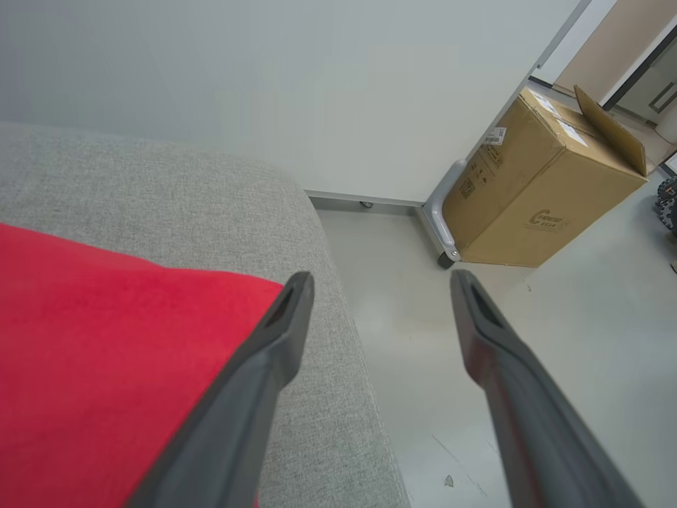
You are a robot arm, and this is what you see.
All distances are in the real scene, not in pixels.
| the point at (144, 233) / the point at (108, 175) distance | 60 mm |
| the point at (211, 433) / the point at (39, 198) distance | 258 mm |
| the point at (18, 207) / the point at (149, 180) distance | 84 mm |
